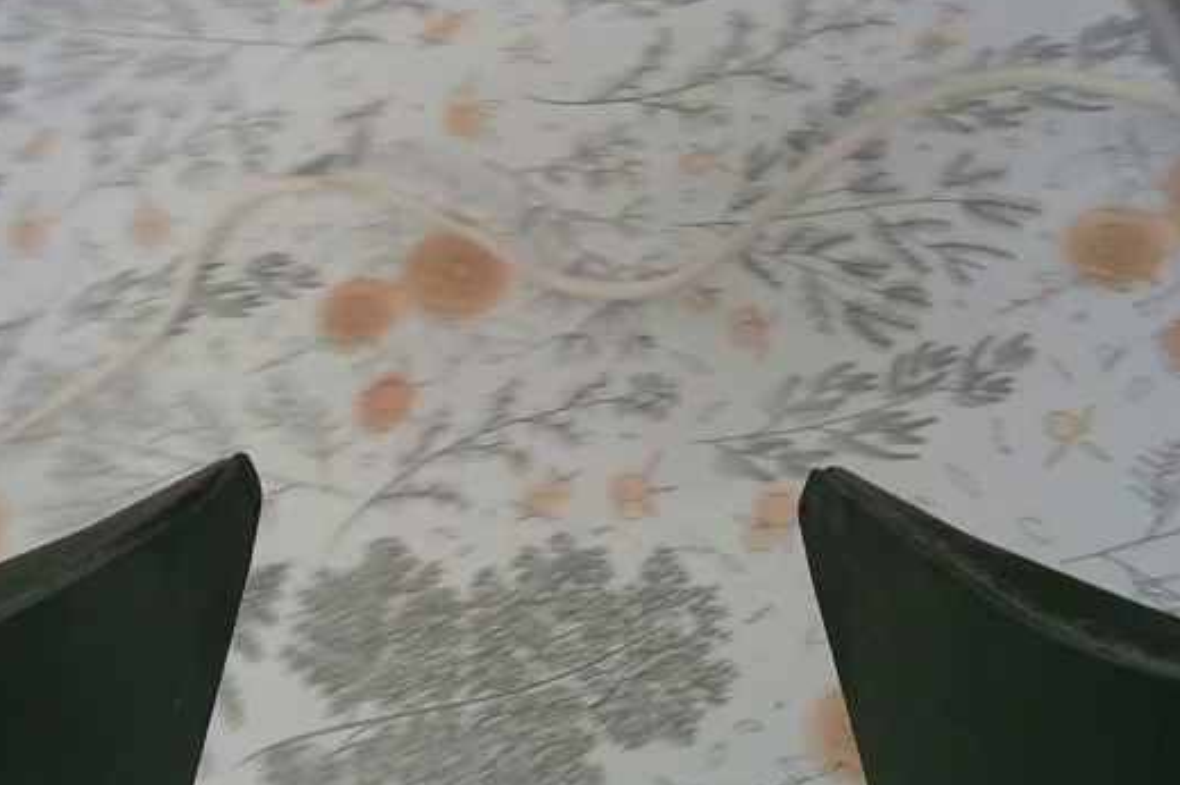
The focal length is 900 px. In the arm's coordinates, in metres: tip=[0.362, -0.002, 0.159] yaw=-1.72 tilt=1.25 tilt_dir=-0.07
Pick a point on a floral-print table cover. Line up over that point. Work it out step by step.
Floral-print table cover: at (529, 677)
Spot straight below the gripper: (633, 592)
Gap right in the picture ≈ -0.034 m
Gap up in the picture ≈ -0.025 m
Picture right, in the arm's axes = (cos(yaw), sin(yaw)) = (cos(-1.72), sin(-1.72)) = (-0.149, -0.989)
Picture up, in the arm's axes = (-sin(yaw), cos(yaw)) = (0.989, -0.149)
Move = gap right · picture right + gap up · picture up = -0.034 · (-0.149, -0.989) + (-0.025) · (0.989, -0.149) = (-0.020, 0.037) m
Target = tip + move = (0.362, -0.002) + (-0.020, 0.037) = (0.342, 0.035) m
Length of the move = √((-0.020)² + 0.037²) = 0.042 m
Already lined up (within 0.02 m)? 0.042 ≥ 0.02, so no
